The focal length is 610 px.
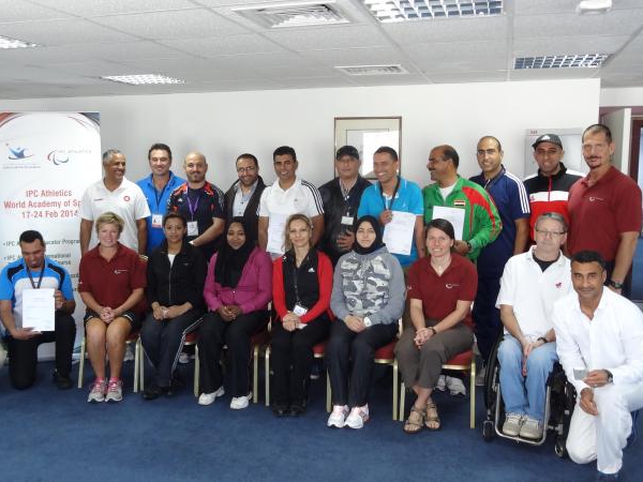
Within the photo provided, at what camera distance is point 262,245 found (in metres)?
4.88

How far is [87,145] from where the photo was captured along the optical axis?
5258mm

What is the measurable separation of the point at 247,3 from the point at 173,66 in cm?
207

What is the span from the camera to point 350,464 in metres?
3.33

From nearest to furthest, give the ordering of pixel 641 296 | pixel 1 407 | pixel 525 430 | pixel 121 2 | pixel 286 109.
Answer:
pixel 121 2 < pixel 525 430 < pixel 1 407 < pixel 286 109 < pixel 641 296

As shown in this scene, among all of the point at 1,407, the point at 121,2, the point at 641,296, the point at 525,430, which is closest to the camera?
the point at 121,2

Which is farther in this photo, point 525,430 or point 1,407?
point 1,407

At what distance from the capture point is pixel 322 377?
4800 mm

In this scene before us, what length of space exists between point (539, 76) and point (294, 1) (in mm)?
3378

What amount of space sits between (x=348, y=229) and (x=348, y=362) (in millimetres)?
1080

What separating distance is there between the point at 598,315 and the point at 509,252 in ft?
4.71

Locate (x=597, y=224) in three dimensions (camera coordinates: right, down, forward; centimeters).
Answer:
(171, -10, 389)

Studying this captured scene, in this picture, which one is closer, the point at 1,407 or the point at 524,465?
the point at 524,465

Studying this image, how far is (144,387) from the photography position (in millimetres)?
4445

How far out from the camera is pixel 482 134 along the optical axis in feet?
19.7

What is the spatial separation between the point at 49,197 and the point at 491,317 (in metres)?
3.75

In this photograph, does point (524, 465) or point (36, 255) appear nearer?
point (524, 465)

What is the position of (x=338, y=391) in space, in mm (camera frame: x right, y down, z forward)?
(103, 953, 3886)

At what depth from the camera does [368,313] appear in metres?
4.03

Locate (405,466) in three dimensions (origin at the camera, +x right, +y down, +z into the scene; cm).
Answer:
(45, 121, 332)

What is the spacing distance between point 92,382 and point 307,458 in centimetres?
209

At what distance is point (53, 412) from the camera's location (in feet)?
13.3

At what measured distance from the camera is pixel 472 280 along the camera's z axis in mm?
3923
